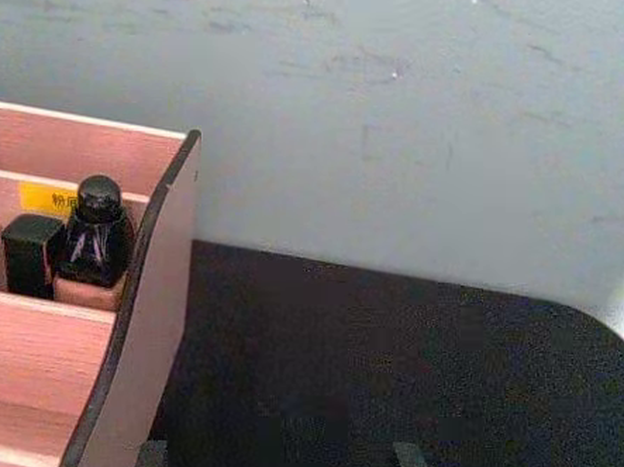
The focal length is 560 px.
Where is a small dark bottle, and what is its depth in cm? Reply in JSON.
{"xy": [99, 227], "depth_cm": 21.7}
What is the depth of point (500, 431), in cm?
33.3
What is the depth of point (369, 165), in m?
0.412
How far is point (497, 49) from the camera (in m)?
0.355
